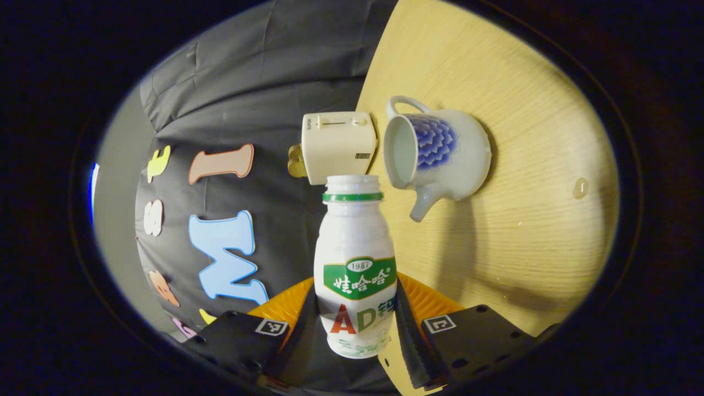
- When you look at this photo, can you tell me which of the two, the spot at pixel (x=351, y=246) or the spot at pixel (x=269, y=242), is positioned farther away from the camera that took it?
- The spot at pixel (x=269, y=242) is the farther one.
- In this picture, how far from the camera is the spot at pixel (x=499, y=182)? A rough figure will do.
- 4 inches or so.
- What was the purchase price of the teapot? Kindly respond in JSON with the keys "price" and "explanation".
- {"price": null, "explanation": "The purchase price cannot be determined from the photo."}
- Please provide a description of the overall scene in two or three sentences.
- A gripper with black and orange fingers holds a white plastic bottle with a green and white label, seen through a circular wide-angle lens. Beyond it, a small cream-colored toaster and a pale teapot with a blue pattern appear on their sides in the view, near a light wood surface. On the left, colorful letter shapes are set against dark fabric.
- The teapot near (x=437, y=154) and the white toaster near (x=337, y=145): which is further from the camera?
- My answer is the white toaster.
